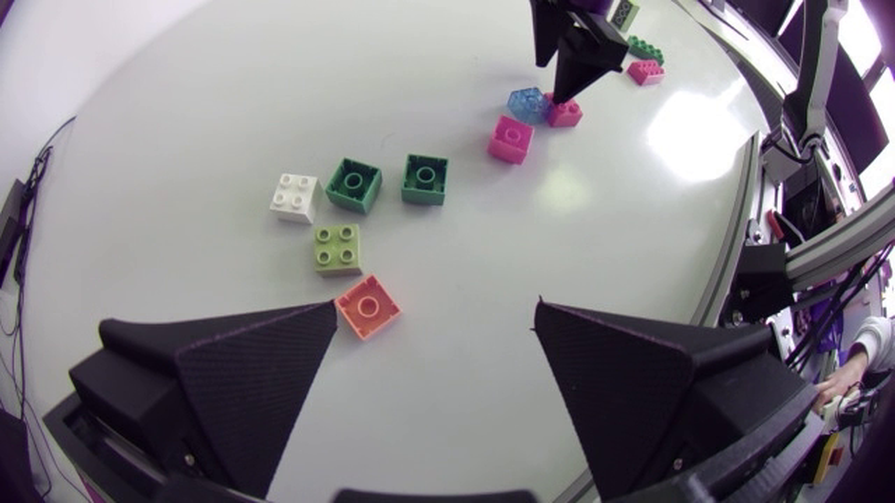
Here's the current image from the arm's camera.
depth reading for the green brick at <427, 168> (cm) ... 23.2
the green brick at <427, 168>_width (cm) ... 3.1
